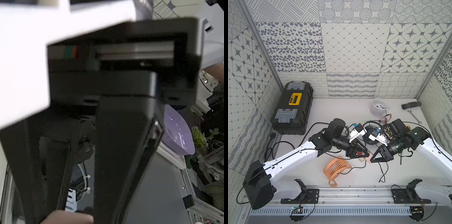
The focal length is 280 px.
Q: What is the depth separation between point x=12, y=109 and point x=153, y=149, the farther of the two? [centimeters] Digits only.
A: 6
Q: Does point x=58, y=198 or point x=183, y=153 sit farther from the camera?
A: point x=183, y=153
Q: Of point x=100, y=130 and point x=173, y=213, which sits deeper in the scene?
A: point x=173, y=213
